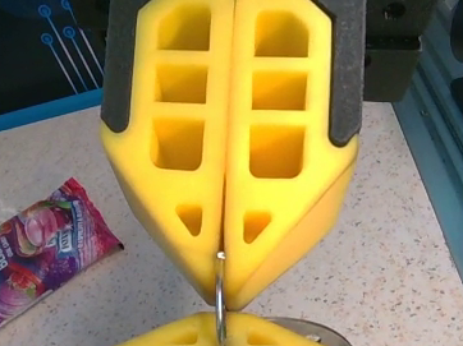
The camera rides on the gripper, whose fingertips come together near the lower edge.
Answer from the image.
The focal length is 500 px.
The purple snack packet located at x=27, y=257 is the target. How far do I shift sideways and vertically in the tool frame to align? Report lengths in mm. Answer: Go 177 mm to the left and 209 mm down.
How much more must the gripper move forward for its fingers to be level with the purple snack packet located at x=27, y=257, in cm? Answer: It's 28.9 cm.
